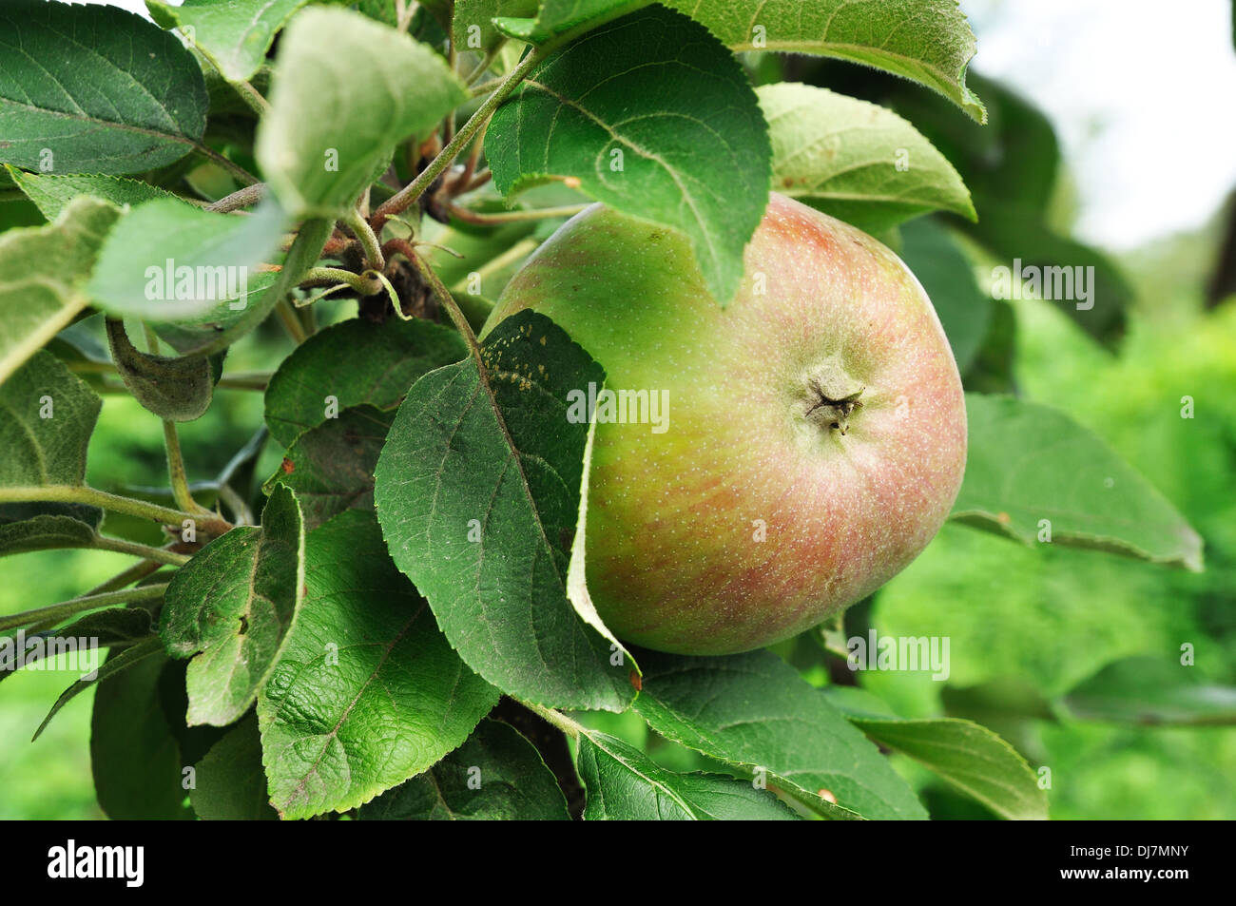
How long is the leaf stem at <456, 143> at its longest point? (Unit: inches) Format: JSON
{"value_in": 1.6}

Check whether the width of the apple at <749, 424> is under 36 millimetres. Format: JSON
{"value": false}

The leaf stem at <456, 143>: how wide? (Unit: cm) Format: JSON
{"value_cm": 0.2}

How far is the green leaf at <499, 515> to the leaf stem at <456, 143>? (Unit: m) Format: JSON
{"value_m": 0.062}

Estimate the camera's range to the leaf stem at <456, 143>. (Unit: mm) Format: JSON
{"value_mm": 231}

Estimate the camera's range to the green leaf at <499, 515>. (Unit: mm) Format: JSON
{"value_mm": 227}

